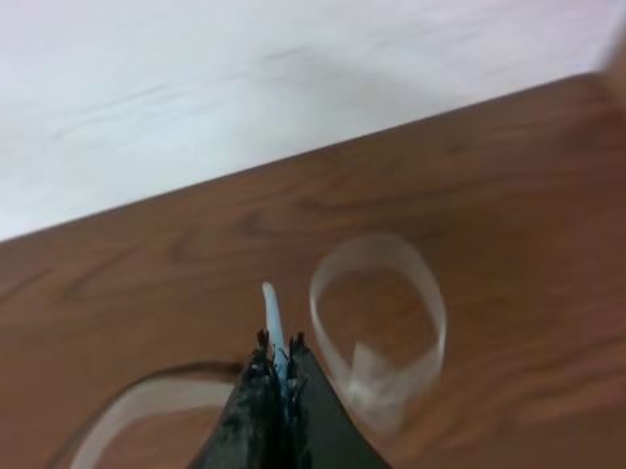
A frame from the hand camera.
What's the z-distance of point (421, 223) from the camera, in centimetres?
48.4 cm
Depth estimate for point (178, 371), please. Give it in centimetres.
42.1 cm
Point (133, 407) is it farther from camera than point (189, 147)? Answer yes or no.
no
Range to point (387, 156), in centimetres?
53.1 cm
